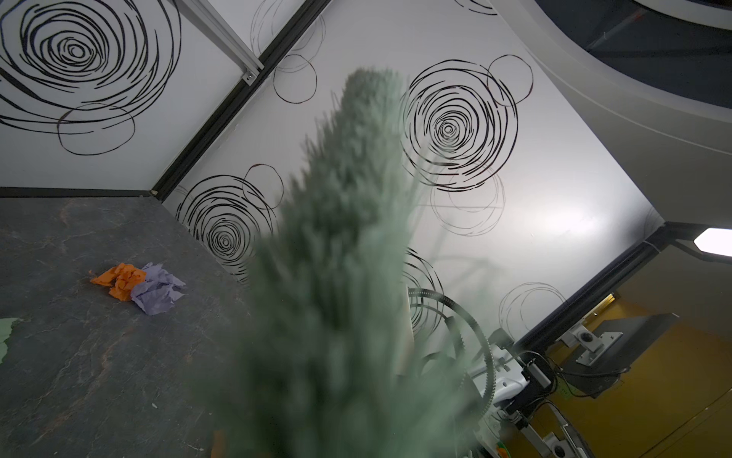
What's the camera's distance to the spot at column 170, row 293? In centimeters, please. Around 45.5 cm.
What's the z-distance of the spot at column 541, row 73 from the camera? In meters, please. Around 0.650 m.
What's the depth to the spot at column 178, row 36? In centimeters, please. Around 47.1 cm.
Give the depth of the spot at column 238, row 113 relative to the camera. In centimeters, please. Around 70.2 cm.
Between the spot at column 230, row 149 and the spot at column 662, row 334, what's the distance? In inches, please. Around 42.3 in.
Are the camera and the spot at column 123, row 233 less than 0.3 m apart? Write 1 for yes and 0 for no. 0
